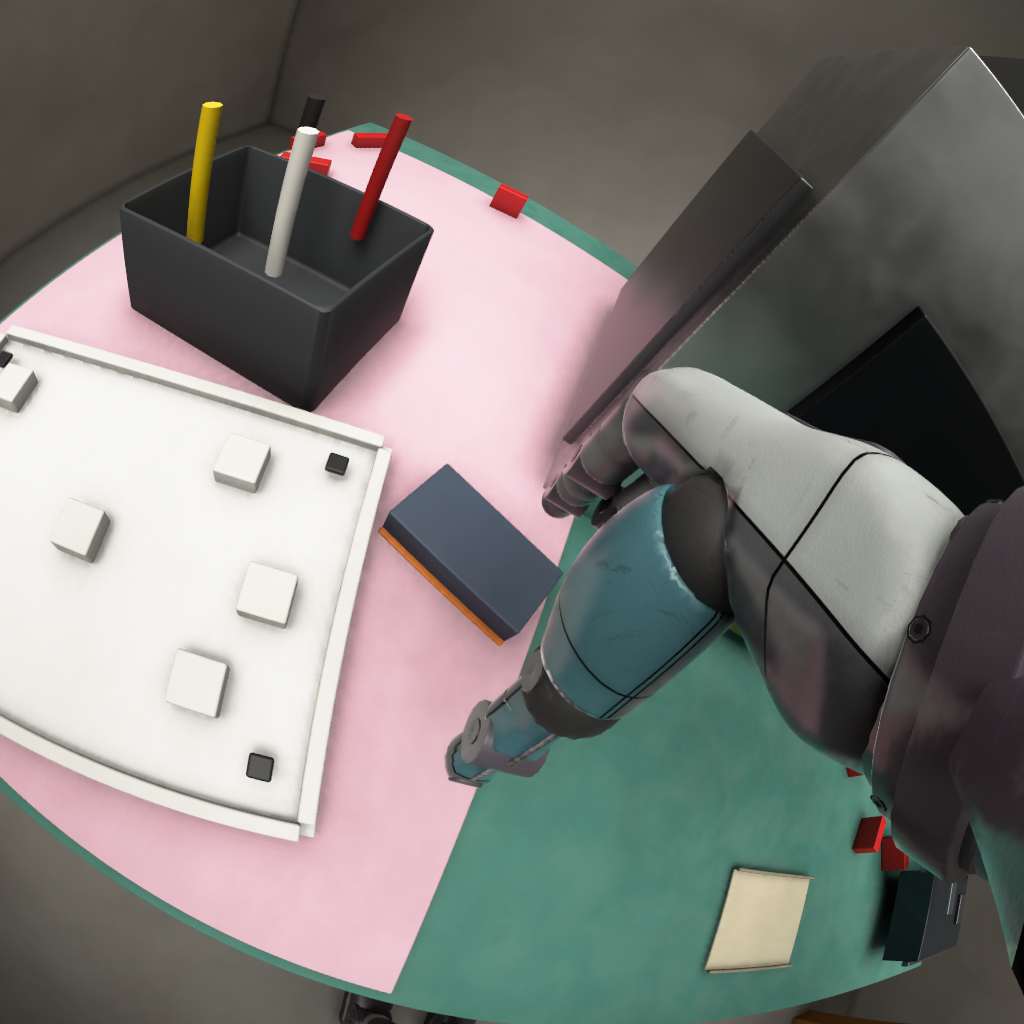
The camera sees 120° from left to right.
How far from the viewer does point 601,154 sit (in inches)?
65.16

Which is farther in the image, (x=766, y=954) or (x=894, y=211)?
(x=766, y=954)

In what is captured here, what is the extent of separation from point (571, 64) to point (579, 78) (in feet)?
0.235

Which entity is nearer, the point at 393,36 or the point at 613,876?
the point at 613,876

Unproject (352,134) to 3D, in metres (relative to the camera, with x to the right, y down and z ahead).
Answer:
(-0.280, -0.662, 0.645)

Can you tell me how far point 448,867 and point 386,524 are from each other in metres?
0.257

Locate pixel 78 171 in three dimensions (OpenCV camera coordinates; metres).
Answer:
(-1.657, -1.301, 0.997)

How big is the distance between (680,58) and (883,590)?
217.9cm

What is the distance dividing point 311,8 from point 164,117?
887mm

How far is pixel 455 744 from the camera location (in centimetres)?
16.5

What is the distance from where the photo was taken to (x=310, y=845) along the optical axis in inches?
9.56

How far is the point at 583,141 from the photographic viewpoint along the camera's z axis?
1.631 meters

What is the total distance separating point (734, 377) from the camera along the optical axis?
0.981ft

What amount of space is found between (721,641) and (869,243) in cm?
40.3

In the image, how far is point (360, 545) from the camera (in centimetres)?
33.4

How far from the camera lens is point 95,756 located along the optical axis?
197mm

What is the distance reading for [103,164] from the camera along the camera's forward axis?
109.1 centimetres

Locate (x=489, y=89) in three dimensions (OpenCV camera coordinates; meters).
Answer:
(-0.096, -1.808, 1.538)

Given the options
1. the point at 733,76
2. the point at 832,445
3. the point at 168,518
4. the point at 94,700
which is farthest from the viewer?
the point at 733,76

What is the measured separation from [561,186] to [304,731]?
224.9cm

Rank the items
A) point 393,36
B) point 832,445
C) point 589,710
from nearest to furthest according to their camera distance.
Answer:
point 832,445 < point 589,710 < point 393,36

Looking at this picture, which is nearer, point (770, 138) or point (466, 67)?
point (770, 138)

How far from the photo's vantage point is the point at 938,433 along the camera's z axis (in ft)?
0.798
